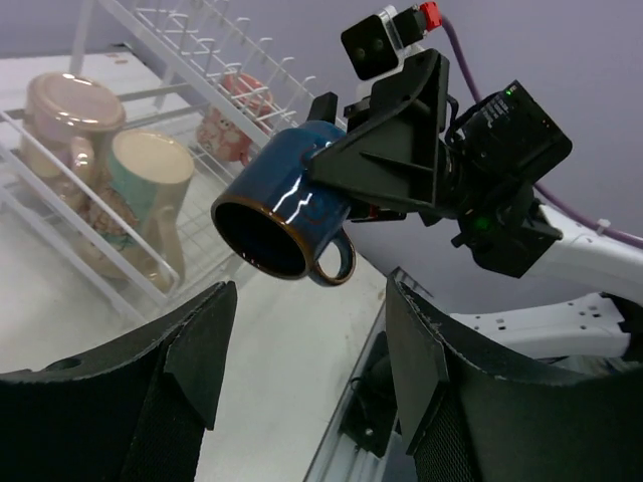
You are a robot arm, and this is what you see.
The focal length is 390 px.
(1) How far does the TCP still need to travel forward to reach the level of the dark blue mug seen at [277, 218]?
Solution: about 5.1 centimetres
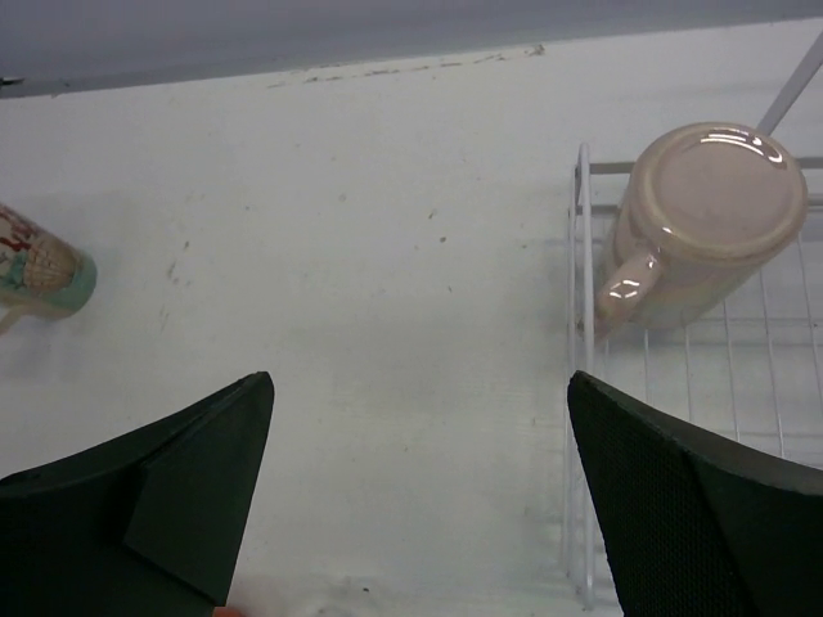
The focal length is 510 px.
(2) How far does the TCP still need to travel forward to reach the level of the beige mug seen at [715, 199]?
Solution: about 12.1 centimetres
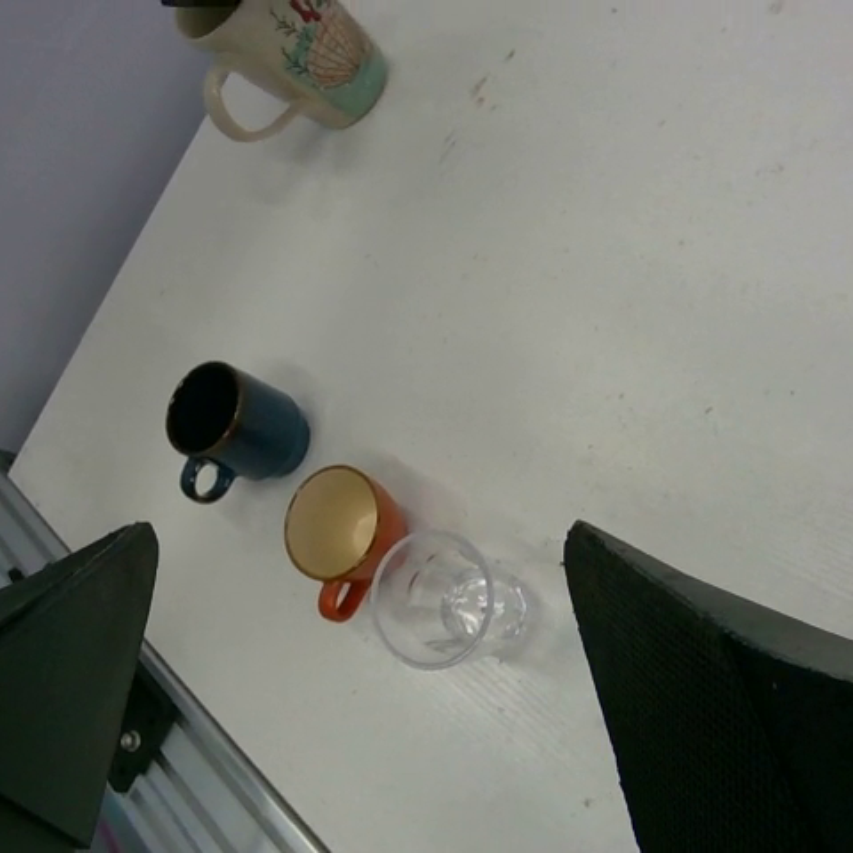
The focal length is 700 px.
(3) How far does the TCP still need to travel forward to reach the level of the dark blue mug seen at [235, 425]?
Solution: about 18.8 centimetres
